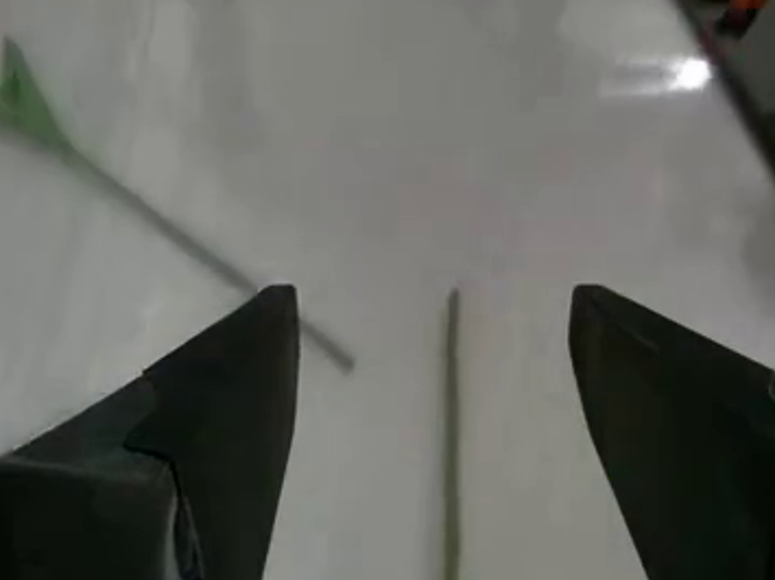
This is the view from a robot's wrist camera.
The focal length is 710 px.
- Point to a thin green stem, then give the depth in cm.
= (452, 421), 27.1 cm
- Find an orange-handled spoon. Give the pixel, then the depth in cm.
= Not in the image
